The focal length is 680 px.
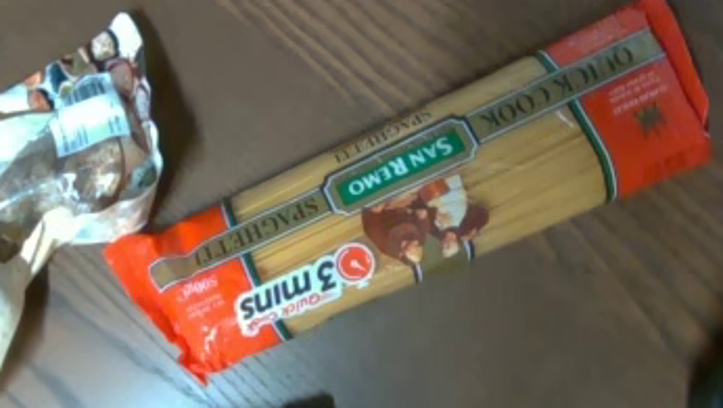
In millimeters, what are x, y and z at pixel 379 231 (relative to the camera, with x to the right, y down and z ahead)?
(8, 14, 345)

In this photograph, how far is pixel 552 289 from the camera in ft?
1.26

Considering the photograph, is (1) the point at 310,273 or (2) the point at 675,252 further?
(2) the point at 675,252

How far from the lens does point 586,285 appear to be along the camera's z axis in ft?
1.26

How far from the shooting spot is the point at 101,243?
380 millimetres

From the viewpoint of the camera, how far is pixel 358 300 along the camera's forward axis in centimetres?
35.3

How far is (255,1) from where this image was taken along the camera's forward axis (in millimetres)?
393

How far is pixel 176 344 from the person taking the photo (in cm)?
34.4

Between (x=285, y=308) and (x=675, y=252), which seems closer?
(x=285, y=308)

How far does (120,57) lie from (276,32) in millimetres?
91

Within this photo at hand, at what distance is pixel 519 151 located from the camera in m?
0.35

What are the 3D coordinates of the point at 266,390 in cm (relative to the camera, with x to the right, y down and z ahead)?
(-5.4, 10.5, 37.6)

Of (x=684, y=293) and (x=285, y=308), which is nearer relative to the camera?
(x=285, y=308)

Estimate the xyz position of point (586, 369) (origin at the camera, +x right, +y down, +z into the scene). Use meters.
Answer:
(0.120, 0.090, 0.381)

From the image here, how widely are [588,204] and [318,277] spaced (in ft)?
0.47

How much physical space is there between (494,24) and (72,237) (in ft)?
0.87

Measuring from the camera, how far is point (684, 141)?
0.36m

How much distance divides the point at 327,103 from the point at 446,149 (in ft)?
0.25

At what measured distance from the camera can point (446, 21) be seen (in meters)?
0.39

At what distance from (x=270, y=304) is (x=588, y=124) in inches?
7.12

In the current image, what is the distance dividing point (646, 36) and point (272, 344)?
0.24m
